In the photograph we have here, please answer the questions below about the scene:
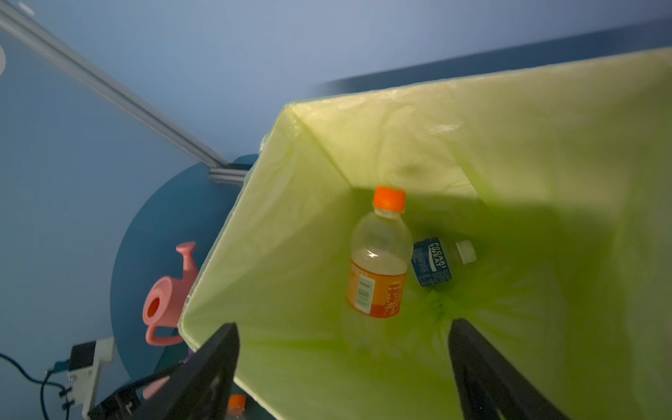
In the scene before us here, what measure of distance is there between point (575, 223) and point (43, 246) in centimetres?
85.0

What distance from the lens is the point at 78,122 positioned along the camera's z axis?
0.52 meters

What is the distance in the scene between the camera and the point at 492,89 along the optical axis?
0.17m

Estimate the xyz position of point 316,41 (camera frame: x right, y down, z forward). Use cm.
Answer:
(-2.1, -17.3, 26.5)

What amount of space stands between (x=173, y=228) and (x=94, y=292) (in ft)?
0.64

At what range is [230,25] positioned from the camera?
0.28m

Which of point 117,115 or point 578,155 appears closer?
point 578,155

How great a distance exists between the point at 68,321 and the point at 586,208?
881 millimetres

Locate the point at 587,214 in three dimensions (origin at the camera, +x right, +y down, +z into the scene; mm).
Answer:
(215, 3, 218)

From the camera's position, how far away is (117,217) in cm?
59.4

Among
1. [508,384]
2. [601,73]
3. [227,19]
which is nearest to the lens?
[508,384]

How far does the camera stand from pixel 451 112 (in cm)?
19.5

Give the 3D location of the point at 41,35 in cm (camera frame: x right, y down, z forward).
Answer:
(-52.7, -29.2, 43.1)

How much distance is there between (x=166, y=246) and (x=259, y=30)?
1.998ft

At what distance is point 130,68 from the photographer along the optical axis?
1.476 feet

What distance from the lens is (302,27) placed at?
10.05 inches

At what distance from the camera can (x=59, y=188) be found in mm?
513

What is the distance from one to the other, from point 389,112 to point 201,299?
0.21 metres

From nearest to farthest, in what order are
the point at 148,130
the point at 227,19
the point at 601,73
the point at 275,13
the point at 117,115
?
the point at 601,73 < the point at 275,13 < the point at 227,19 < the point at 117,115 < the point at 148,130

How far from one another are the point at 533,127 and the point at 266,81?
1.058 ft

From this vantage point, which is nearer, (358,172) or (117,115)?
(358,172)

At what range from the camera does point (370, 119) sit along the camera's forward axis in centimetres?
23.4

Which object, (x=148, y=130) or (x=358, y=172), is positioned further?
(x=148, y=130)
